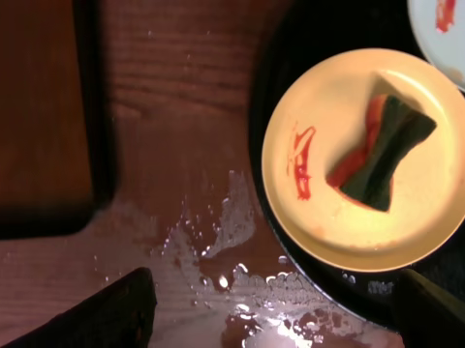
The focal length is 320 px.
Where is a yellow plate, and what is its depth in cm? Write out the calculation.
Pixel: (363, 240)
Edge pixels: (371, 49), (371, 271)
Size in the image = 271 − 49 = 222 px
Physical size ≈ 18.6 cm
Depth = focal length × physical size ÷ size in the image = 320 × 18.6 ÷ 222 = 26.8 cm
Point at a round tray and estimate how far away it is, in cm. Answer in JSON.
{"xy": [328, 27], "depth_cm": 27.0}
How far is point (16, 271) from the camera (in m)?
0.278
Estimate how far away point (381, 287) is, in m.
0.289
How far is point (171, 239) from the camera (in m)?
0.281
